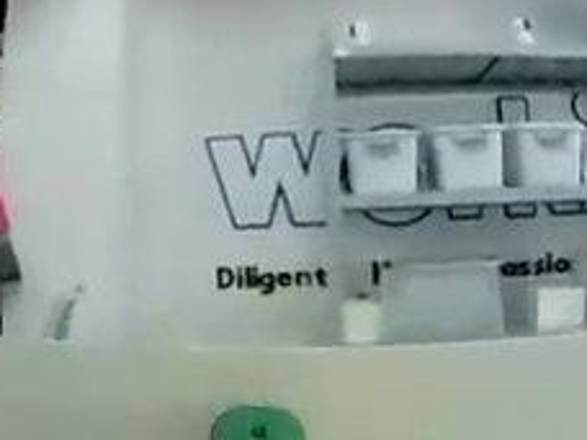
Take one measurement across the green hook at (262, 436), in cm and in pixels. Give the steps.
Real size ≈ 2.4 cm
Endpoints: (209, 436), (305, 436)
Apparent size = 305 − 209 = 96 px
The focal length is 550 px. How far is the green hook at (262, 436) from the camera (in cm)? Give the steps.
Distance = focal length × real size / apparent size = 550 × 2.4 / 96 = 13.8 cm
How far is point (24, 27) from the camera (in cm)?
253.6
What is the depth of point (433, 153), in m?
2.02
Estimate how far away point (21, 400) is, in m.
0.15
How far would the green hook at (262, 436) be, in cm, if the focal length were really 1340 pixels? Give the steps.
Distance = focal length × real size / apparent size = 1340 × 2.4 / 96 = 33.5 cm
